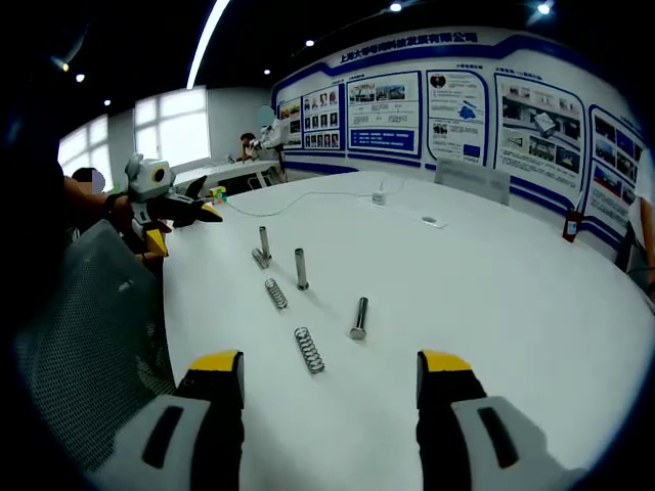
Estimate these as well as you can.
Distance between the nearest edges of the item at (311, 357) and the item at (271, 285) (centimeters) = 4.3
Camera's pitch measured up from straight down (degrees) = 62
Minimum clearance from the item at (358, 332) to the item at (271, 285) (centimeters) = 8.8
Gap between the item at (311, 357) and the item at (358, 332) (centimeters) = 4.0
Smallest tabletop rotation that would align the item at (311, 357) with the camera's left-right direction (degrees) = 68
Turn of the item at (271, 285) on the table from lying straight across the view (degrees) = 57
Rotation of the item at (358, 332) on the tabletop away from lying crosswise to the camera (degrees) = 79
